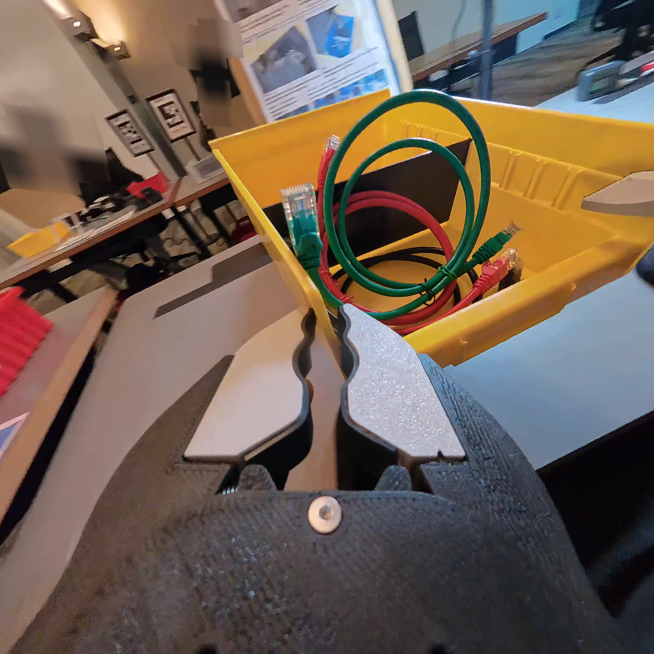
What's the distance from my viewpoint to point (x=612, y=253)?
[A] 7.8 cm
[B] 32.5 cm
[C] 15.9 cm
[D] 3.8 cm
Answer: C
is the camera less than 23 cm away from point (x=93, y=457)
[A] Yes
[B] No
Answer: B
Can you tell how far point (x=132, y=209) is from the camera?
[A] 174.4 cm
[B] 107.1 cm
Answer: A
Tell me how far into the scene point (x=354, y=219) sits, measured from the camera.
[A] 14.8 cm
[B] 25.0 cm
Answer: B
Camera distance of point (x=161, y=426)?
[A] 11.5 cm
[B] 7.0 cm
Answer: B
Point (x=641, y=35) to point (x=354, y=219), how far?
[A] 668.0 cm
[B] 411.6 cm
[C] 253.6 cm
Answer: B
